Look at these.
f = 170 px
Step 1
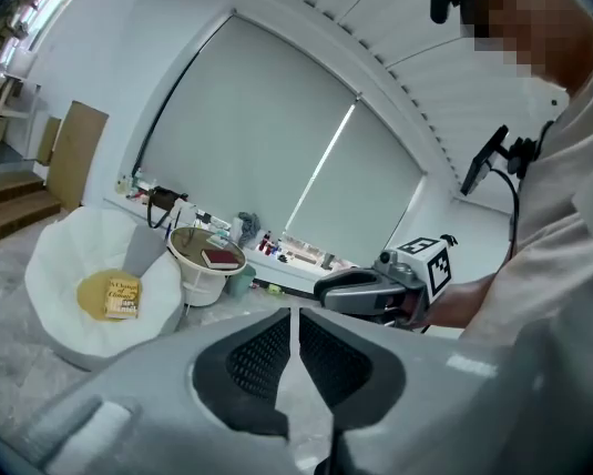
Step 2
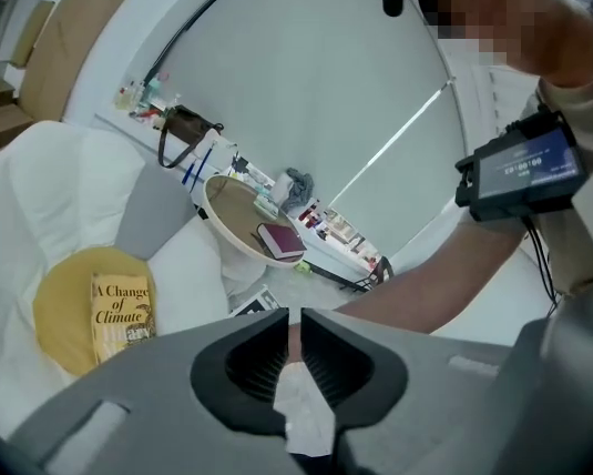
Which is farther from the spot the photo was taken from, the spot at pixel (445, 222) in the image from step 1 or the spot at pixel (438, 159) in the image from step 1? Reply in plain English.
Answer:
Farther: the spot at pixel (445, 222) in the image from step 1
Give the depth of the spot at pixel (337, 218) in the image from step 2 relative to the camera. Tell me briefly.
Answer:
Around 1.70 m.
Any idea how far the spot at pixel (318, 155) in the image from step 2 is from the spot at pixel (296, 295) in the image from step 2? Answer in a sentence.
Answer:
It's about 1.17 m.
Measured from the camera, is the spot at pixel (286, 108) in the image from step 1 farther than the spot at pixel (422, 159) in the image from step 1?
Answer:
no
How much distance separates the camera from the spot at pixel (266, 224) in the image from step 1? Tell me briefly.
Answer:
1.86 m.
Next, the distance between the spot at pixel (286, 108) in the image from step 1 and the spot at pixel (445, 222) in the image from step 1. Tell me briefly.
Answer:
Roughly 3.42 m in a straight line.
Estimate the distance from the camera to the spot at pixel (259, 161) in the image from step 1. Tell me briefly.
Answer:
Around 1.60 m.
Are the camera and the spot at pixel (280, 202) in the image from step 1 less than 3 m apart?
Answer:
yes
